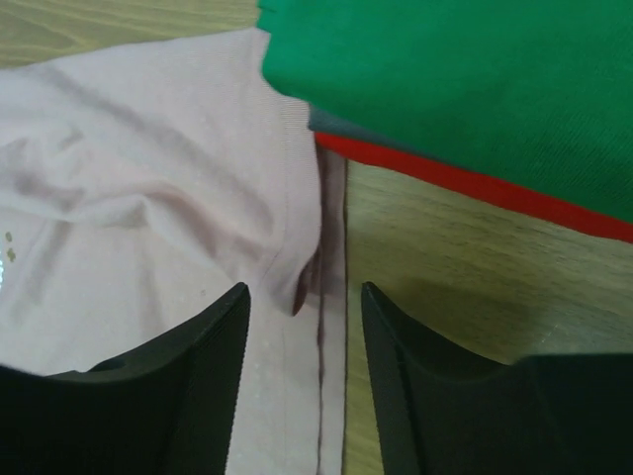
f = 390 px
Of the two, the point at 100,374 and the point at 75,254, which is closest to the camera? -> In the depth comparison of the point at 100,374 and the point at 75,254, the closer one is the point at 100,374.
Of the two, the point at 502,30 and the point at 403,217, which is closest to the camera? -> In the depth comparison of the point at 502,30 and the point at 403,217, the closer one is the point at 502,30.
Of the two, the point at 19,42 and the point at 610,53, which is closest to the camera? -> In the depth comparison of the point at 19,42 and the point at 610,53, the closer one is the point at 610,53.
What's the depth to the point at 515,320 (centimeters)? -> In this image, the depth of the point at 515,320 is roughly 14.7 cm.
